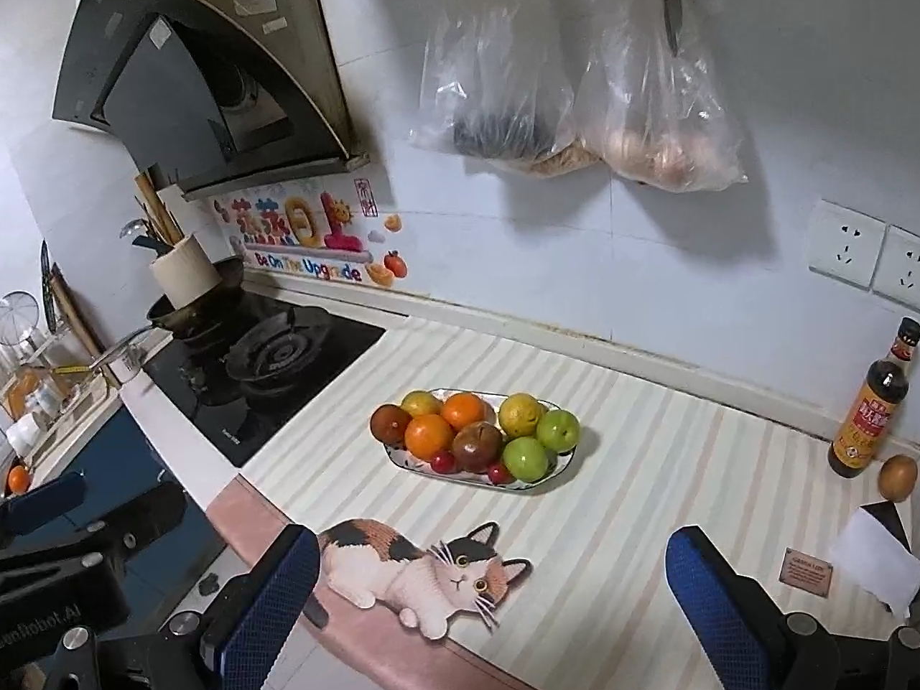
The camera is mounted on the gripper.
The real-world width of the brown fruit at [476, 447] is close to 7 cm.
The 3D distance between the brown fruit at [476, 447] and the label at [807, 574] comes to 45 cm.
